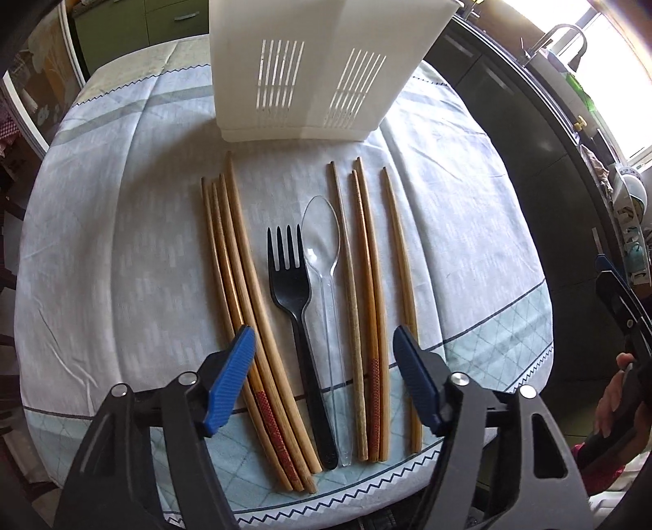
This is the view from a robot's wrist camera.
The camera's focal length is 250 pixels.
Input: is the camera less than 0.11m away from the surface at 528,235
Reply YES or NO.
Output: NO
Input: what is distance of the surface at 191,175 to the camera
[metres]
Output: 0.162m
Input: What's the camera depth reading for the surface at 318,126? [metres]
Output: 0.178m
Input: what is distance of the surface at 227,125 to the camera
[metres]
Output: 0.156m
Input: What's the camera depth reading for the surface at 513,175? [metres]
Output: 0.615m
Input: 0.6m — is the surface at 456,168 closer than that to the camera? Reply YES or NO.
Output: YES
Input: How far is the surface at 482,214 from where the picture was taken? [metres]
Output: 0.229m
